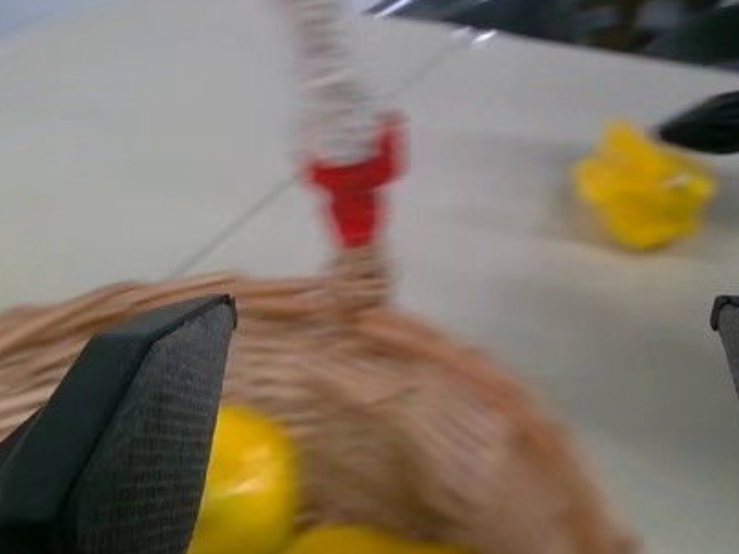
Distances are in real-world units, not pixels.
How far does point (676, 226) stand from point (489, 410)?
231 mm

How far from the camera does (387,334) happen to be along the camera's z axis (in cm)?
20.6

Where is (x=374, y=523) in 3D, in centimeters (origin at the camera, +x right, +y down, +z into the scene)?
(0.2, 7.8, 22.7)

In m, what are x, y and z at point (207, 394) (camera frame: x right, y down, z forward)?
(-0.021, 0.015, 0.095)

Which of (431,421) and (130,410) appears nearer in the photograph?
(130,410)

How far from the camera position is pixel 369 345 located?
0.211m

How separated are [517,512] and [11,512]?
0.136 metres

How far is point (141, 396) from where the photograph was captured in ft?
0.242

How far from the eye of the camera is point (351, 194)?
0.175 metres

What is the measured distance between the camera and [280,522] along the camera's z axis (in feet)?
0.681

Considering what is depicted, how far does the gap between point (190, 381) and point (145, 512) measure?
0.019m

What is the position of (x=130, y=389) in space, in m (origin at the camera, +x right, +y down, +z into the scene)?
(-0.023, 0.011, 0.072)

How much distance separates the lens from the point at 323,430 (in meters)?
0.236

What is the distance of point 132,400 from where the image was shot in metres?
0.072

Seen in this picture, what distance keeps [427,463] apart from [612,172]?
232mm

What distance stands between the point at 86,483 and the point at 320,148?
0.113 m

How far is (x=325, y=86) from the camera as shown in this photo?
0.506 ft

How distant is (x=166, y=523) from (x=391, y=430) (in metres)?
0.140

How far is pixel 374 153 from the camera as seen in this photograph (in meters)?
0.166
